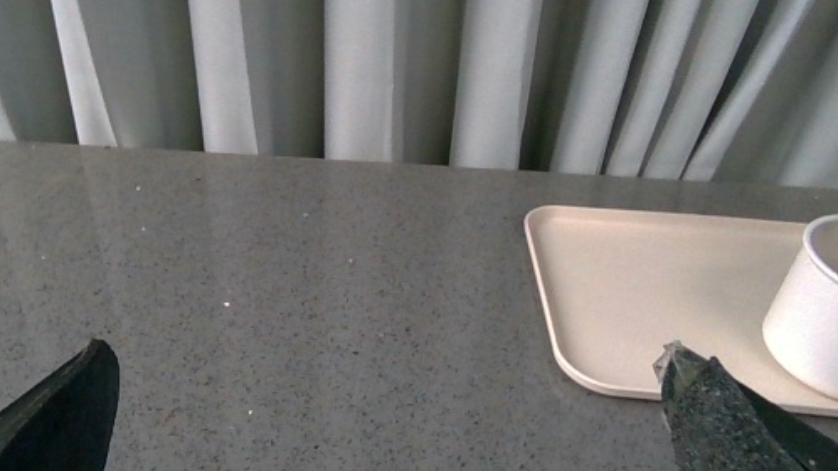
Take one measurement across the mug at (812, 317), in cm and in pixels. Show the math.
Physical size ≈ 10.6 cm
Edges: (812, 221), (812, 387)
Size in the image = 387 - 221 = 166 px
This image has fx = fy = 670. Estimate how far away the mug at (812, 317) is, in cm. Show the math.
Distance = focal length × physical size / size in the image = 670 × 10.6 / 166 = 42.8 cm
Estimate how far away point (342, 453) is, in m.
0.375
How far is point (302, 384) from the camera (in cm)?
42.0
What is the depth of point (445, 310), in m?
0.485
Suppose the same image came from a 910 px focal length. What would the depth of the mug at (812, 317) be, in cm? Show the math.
Distance = focal length × physical size / size in the image = 910 × 10.6 / 166 = 58.1 cm
